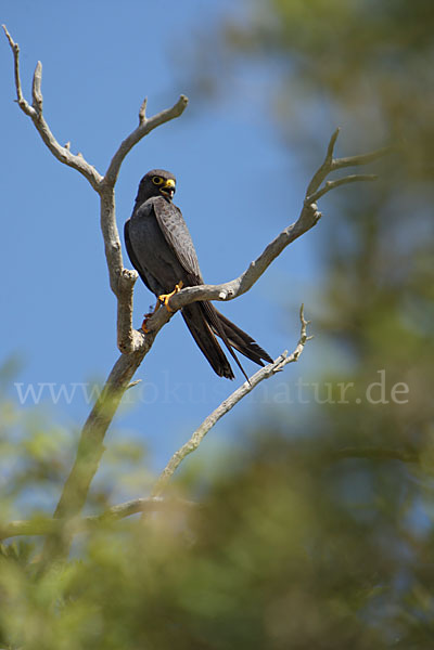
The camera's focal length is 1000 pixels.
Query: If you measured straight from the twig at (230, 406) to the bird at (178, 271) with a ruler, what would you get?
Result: About 0.24 meters
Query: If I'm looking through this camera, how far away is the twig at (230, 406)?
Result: About 1.35 meters
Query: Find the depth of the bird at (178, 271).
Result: About 1.48 meters
